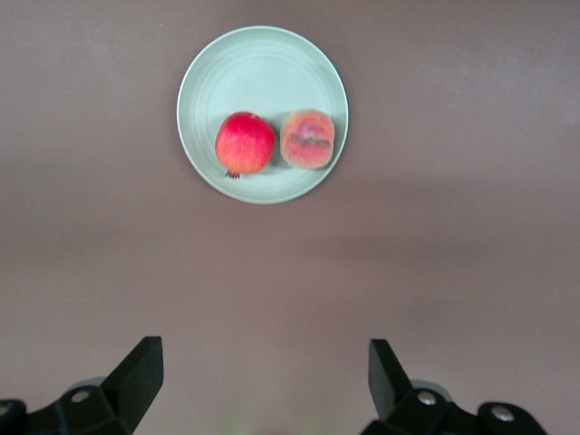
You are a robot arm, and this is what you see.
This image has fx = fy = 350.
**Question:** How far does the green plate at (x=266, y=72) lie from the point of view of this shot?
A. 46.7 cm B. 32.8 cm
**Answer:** A

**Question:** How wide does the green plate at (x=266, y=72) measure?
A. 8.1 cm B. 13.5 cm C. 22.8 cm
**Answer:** C

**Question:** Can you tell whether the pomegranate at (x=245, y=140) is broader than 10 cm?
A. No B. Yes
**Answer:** A

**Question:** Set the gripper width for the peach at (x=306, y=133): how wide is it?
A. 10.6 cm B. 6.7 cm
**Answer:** B

